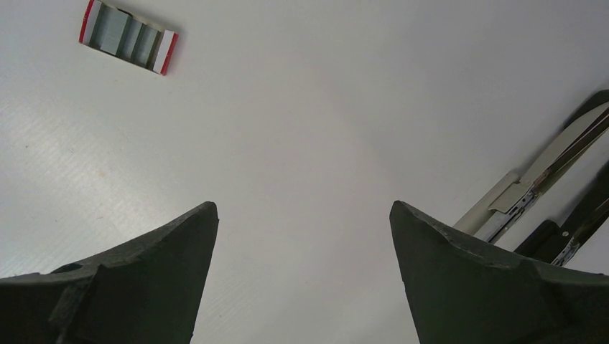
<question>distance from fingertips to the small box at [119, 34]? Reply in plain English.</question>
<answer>The small box sits 227mm from the gripper's fingertips.</answer>
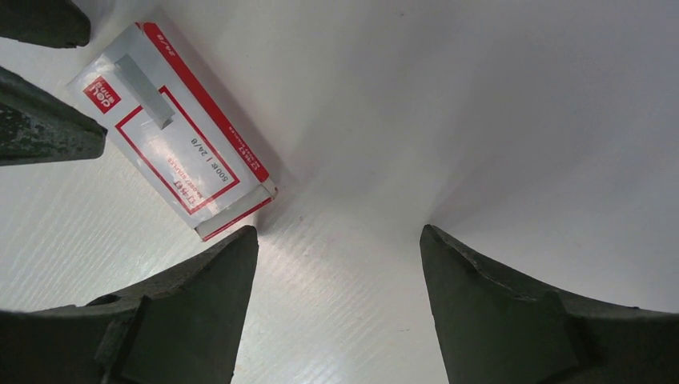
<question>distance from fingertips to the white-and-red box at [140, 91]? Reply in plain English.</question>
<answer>The white-and-red box sits 92mm from the gripper's fingertips.</answer>
